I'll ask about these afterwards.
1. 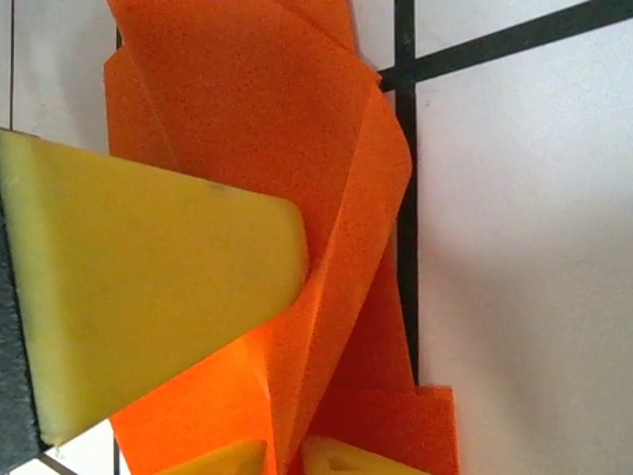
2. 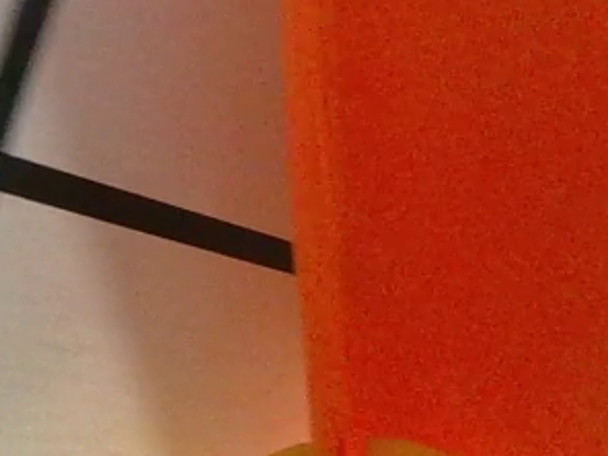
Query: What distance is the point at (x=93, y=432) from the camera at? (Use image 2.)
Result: 9.5 centimetres
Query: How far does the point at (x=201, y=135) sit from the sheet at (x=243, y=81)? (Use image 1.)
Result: 1.6 centimetres
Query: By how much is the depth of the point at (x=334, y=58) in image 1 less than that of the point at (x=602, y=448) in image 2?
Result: 2.5 centimetres
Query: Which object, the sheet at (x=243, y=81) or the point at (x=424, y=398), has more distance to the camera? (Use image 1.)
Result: The sheet at (x=243, y=81)
